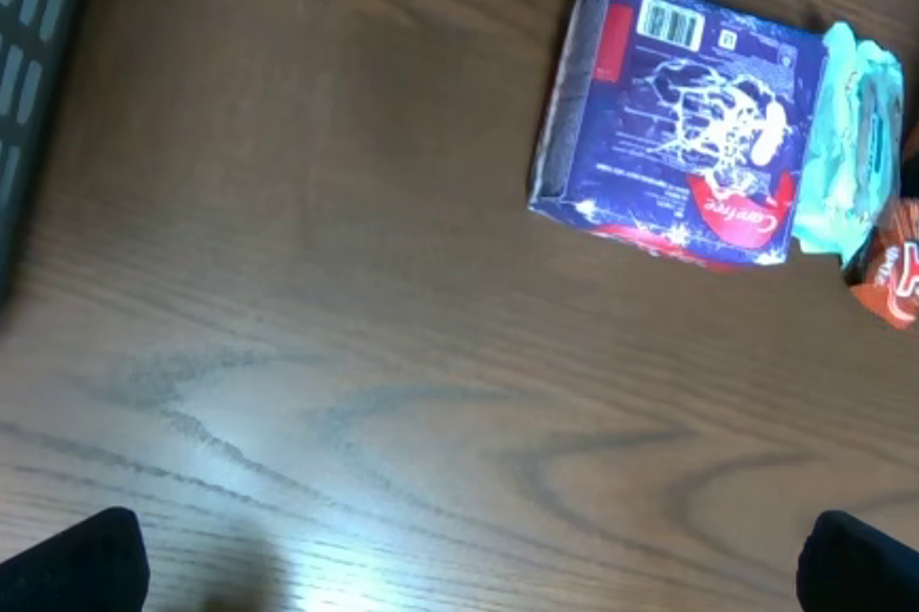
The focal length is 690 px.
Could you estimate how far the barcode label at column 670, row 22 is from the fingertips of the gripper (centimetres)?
30 cm
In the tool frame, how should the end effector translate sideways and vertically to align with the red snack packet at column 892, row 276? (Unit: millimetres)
Right 246 mm, down 87 mm
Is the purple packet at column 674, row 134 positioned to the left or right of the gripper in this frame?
Right
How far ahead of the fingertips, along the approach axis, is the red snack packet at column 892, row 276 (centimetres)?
29 cm
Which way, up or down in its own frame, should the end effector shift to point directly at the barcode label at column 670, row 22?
Up
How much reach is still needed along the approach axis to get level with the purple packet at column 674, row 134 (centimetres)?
26 cm
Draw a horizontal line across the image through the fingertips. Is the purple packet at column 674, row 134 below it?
No
